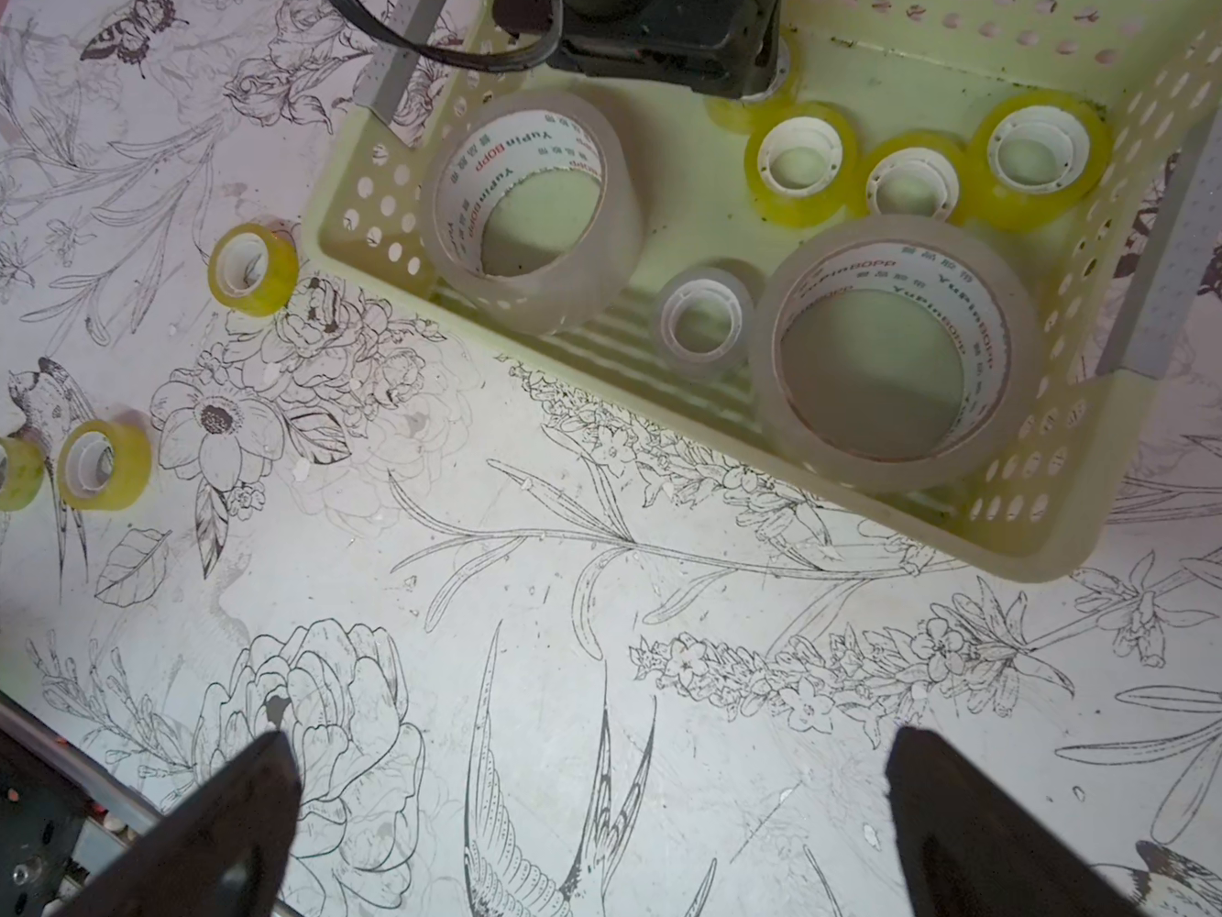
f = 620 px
The width of the small yellow tape roll located at 254,261 is 5.2 centimeters.
The camera sees the small yellowish roll located at 1042,120 at a depth of 25.5 centimeters.
